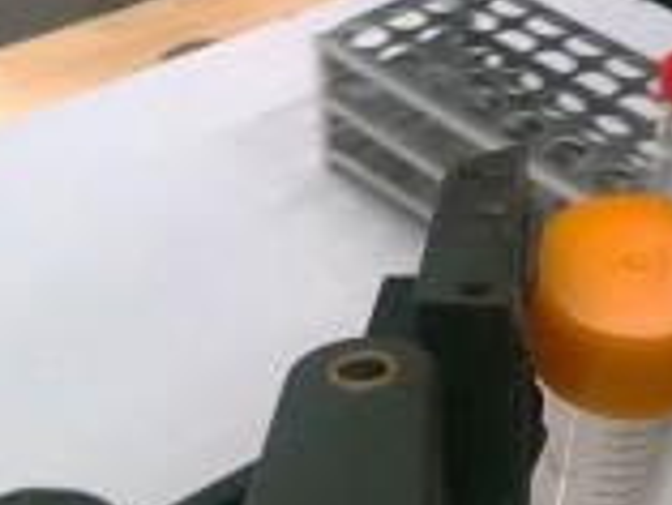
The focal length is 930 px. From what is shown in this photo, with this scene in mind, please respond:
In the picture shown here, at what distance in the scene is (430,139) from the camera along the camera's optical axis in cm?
40.1

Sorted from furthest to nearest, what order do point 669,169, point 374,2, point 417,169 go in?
point 374,2 → point 417,169 → point 669,169

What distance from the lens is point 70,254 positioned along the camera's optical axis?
423 mm

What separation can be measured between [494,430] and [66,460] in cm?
29.0

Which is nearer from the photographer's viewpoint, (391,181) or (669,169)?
(669,169)

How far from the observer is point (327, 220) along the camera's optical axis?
1.425 ft

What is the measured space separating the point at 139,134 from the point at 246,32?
0.146 meters

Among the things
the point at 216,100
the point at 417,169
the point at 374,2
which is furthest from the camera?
the point at 374,2

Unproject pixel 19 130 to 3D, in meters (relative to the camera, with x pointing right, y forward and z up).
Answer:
(-0.150, 0.491, 0.060)

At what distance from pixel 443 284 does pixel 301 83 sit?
0.450 meters

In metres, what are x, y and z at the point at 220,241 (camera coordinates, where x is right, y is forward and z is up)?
(-0.048, 0.426, 0.005)

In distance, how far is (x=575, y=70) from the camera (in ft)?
1.276

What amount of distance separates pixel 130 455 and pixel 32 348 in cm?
6.8

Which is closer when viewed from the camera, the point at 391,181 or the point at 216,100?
the point at 391,181

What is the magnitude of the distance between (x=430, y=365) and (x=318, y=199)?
0.373 m

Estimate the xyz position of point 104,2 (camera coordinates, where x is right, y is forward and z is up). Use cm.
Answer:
(-46.0, 202.5, 51.9)

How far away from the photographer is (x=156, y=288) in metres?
0.406

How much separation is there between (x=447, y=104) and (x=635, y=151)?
0.258 ft

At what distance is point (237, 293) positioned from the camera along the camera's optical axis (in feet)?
1.316

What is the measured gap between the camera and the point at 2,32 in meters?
1.942

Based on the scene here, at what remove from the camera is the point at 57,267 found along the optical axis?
0.417 m

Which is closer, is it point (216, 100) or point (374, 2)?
point (216, 100)

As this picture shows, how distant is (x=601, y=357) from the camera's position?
9.0cm
